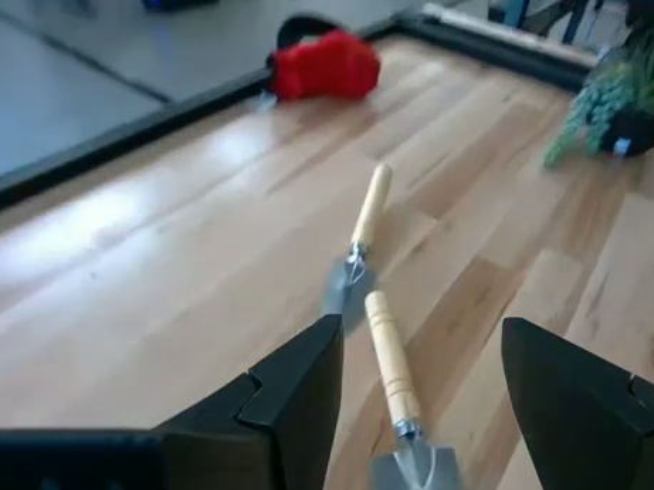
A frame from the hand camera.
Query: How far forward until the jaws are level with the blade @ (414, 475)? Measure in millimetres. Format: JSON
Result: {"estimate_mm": 90}
